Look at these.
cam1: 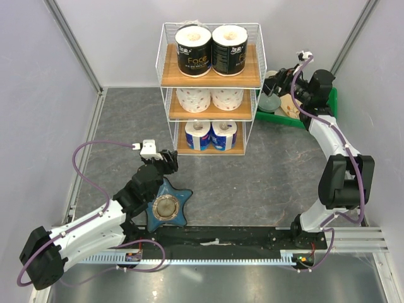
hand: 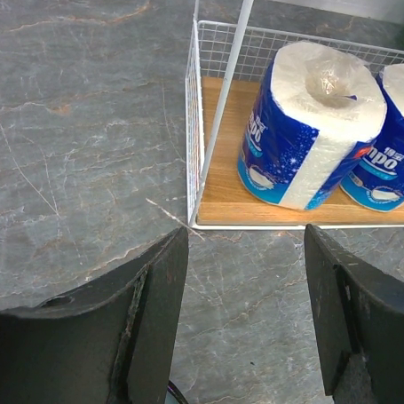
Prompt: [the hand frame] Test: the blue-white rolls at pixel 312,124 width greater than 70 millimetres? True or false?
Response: True.

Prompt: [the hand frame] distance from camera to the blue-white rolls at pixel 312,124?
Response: 250 millimetres.

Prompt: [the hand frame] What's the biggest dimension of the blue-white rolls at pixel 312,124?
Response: 146 millimetres.

